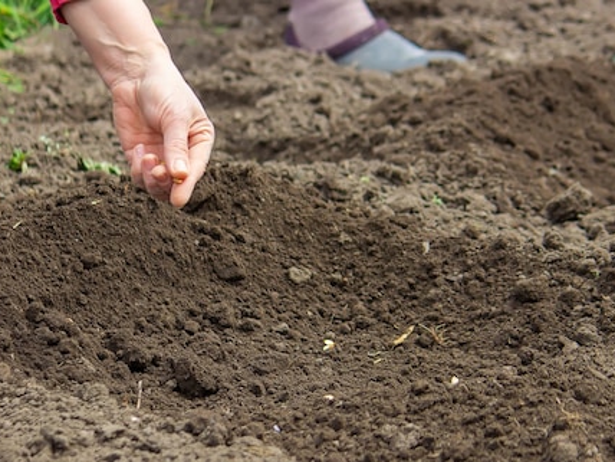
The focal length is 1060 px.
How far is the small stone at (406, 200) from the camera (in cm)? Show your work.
Opposite edges: (385, 202), (422, 200)
Actual size ~ 11.9 cm
Size in pixels = sqrt((422 - 385)**2 + (202 - 200)**2) = 37 px
Depth = focal length * actual size / size in pixels = 1060 * 11.9 / 37 = 340.9 cm
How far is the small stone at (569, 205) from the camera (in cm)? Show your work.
Opposite edges: (548, 219), (591, 191)
Actual size ~ 16.7 cm
Size in pixels = sqrt((591 - 548)**2 + (219 - 191)**2) = 51 px
Depth = focal length * actual size / size in pixels = 1060 * 16.7 / 51 = 347.1 cm
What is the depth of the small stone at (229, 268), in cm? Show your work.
Opposite edges: (213, 268), (244, 268)
Actual size ~ 8.3 cm
Size in pixels = 244 - 213 = 31 px
Depth = focal length * actual size / size in pixels = 1060 * 8.3 / 31 = 283.8 cm
